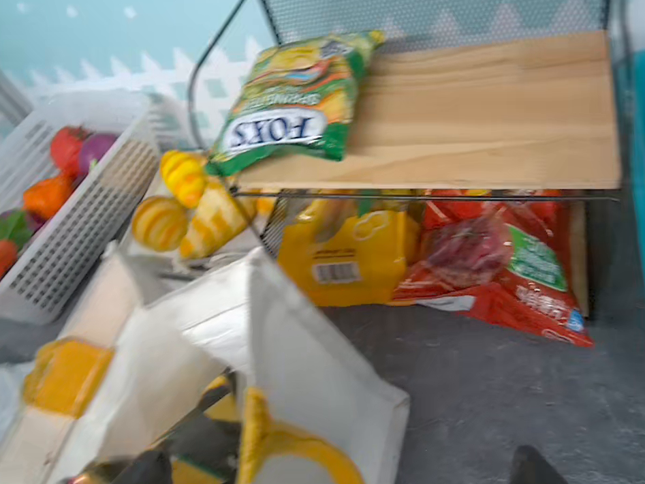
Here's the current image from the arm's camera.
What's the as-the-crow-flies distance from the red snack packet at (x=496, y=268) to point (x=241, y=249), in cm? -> 31.9
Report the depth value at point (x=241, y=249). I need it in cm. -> 57.7
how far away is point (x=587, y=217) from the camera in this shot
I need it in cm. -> 43.7
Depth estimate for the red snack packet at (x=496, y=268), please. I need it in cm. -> 37.3
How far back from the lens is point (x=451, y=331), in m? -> 0.432
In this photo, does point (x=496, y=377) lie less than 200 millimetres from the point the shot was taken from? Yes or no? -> no
